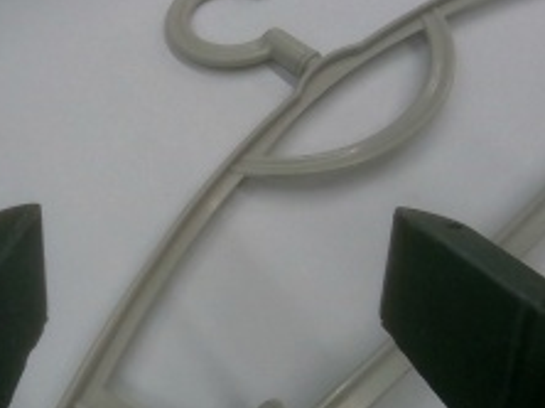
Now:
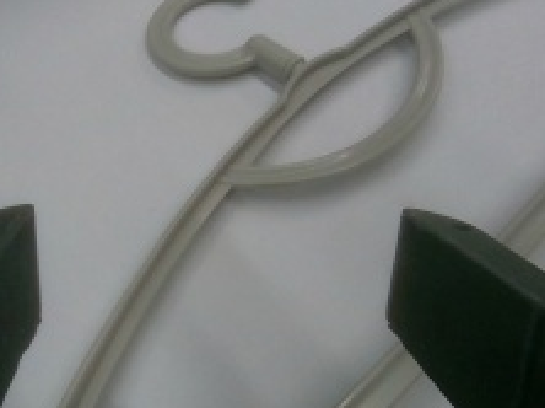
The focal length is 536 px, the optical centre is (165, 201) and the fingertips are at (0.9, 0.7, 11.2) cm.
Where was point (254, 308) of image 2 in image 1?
[260, 294]
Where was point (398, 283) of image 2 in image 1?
[391, 280]
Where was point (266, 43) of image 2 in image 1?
[282, 36]
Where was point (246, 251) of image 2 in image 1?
[254, 240]
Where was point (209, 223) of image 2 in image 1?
[220, 210]
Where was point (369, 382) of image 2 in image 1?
[365, 369]
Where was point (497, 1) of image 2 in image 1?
[511, 3]
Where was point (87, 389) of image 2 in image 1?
[100, 364]
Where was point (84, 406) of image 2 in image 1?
[97, 379]
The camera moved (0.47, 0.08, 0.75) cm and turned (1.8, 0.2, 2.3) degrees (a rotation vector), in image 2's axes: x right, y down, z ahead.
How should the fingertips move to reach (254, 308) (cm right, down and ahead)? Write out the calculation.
Match in image 1: (260, 294)
Lens distortion: small
Without the rotation = (260, 294) rotated by (-1.8, -0.2, -2.3) degrees = (263, 307)
Disparity in x = 263 - 254 = 9 px, too small to triangulate
Depth by eye ~ 18.4 cm
Right of the camera = (x - centre x) * depth / focal length = (254 - 165) * 18.4 / 536 = 3.1 cm
Down from the camera = (y - centre y) * depth / focal length = (308 - 201) * 18.4 / 536 = 3.7 cm
Offset = (right, down, depth) - fingertips = (3.1, 3.7, 18.4) - (0.9, 0.7, 11.2) = (2.2, 3.0, 7.2) cm
Between the fingers? no
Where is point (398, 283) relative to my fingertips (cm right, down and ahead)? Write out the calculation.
Match in image 1: (391, 280)
Lens distortion: small
Without the rotation = (391, 280) rotated by (-1.8, -0.2, -2.3) degrees = (393, 288)
Disparity in x = 393 - 398 = -5 px, too small to triangulate
Depth by eye ~ 9.8 cm
Right of the camera = (x - centre x) * depth / focal length = (398 - 165) * 9.8 / 536 = 4.3 cm
Down from the camera = (y - centre y) * depth / focal length = (283 - 201) * 9.8 / 536 = 1.5 cm
Offset = (right, down, depth) - fingertips = (4.3, 1.5, 9.8) - (0.9, 0.7, 11.2) = (3.4, 0.8, -1.4) cm
Between the fingers? maybe
